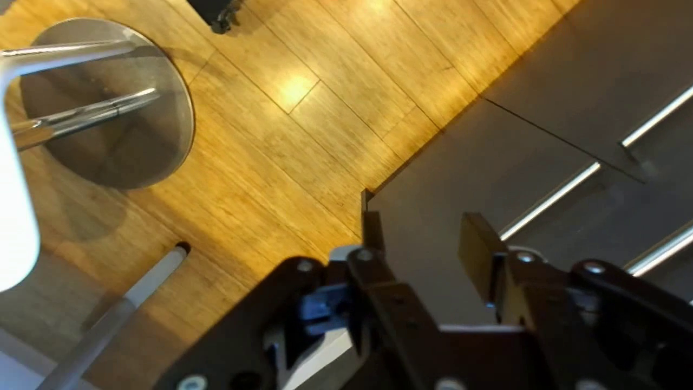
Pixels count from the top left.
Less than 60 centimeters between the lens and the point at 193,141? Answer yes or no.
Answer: No
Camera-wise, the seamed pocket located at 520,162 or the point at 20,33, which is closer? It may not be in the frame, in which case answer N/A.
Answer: N/A
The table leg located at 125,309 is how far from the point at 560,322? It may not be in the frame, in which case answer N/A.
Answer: Approximately 162.7 centimeters
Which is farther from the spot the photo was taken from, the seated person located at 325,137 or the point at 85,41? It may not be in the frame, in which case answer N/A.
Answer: N/A
